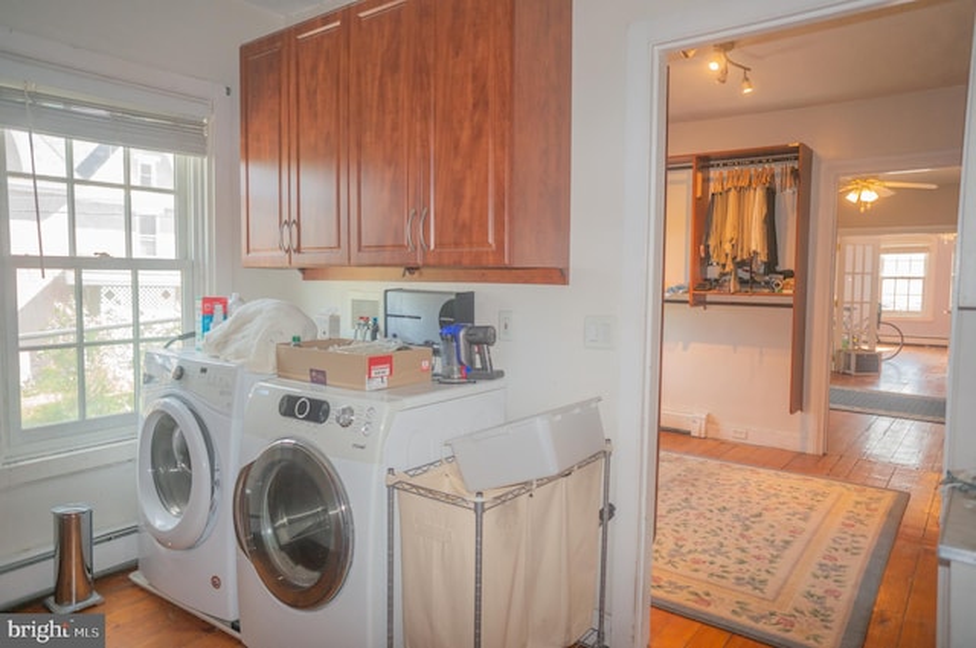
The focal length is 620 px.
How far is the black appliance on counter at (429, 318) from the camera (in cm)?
262.5
